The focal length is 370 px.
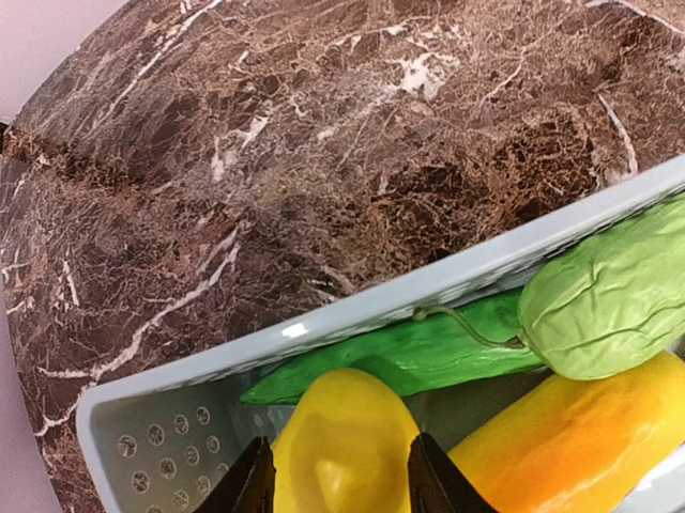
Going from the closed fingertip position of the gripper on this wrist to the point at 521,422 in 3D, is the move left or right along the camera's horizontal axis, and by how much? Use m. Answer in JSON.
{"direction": "right", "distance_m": 0.057}

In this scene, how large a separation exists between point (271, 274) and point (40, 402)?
10.03 inches

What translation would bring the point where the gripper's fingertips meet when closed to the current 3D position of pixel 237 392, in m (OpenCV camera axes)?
(-0.050, 0.013, 0.076)

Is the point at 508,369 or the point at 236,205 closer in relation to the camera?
the point at 508,369

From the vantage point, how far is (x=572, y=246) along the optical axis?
0.293 feet

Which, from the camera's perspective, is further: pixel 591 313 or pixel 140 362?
pixel 140 362

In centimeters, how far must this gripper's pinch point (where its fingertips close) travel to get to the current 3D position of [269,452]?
2.0

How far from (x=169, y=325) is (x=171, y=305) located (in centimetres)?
1.2

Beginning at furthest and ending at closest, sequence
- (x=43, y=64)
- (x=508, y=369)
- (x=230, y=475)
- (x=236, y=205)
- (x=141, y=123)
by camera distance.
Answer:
(x=43, y=64) → (x=141, y=123) → (x=236, y=205) → (x=508, y=369) → (x=230, y=475)

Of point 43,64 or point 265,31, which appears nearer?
point 265,31

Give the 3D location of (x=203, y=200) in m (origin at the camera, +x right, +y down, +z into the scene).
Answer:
(-0.071, -0.031, 0.192)

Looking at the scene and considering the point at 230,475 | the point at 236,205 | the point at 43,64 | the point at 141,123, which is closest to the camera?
the point at 230,475

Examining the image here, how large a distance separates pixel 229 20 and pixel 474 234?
0.208 metres

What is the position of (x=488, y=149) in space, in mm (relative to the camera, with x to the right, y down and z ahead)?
(71, -50, 153)

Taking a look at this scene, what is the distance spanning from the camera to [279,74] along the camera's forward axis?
188mm

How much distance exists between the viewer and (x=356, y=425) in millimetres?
90

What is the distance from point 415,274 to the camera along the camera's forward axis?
75 mm

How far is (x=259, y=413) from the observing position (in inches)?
6.48

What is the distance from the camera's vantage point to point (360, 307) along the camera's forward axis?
7.7 cm

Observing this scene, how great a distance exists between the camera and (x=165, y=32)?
0.225 meters

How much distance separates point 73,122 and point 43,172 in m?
0.055

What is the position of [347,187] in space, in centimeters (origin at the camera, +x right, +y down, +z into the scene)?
(0.7, -3.3, 16.9)

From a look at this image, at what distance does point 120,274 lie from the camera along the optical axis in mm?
206

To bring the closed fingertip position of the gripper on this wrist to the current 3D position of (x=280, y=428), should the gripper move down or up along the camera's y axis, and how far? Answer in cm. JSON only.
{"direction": "down", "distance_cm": 2.7}

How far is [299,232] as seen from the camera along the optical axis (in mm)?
174

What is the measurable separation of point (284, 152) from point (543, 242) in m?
0.142

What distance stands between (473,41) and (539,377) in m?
0.165
